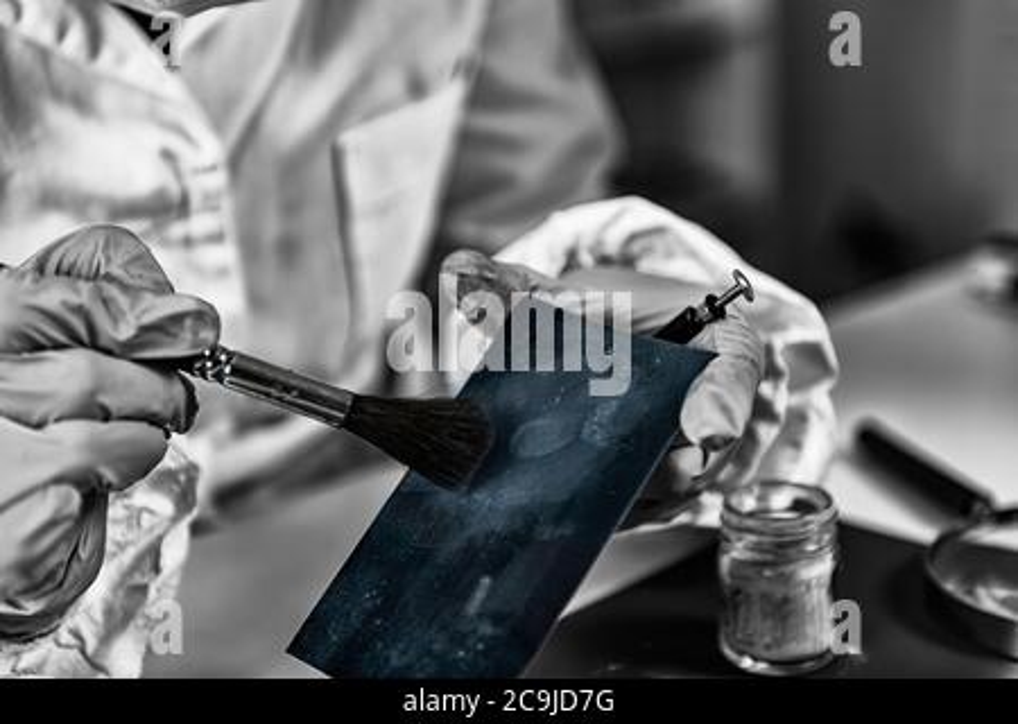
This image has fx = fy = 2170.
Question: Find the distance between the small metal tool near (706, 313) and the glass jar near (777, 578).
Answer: Just about 9.1cm.

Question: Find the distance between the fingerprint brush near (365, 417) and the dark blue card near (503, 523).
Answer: Just about 4.7cm.

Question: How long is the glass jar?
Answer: It comes to about 5.7cm.

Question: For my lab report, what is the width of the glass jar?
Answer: Looks like 3.3cm.

